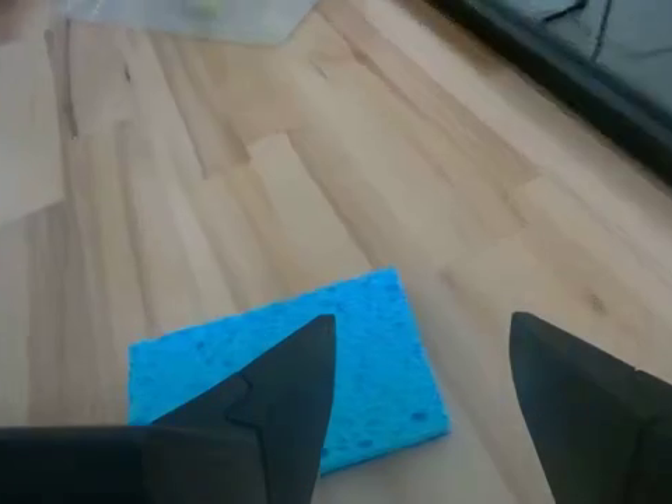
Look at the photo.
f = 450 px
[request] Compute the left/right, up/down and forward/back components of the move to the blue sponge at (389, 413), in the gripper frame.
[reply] 0.9 cm left / 4.3 cm down / 2.2 cm forward
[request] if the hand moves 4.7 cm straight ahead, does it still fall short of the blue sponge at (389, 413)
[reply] No
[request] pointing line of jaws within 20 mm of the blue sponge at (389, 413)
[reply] No
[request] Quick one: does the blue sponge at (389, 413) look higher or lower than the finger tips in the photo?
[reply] Lower
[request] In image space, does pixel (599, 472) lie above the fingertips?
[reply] No
